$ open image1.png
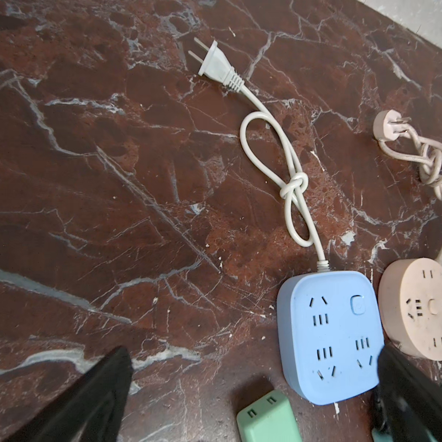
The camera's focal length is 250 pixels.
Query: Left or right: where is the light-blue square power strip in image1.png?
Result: right
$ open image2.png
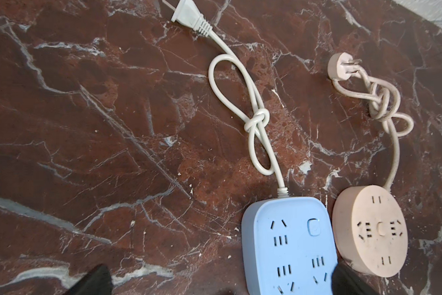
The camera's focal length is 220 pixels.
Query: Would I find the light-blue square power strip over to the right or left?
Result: right
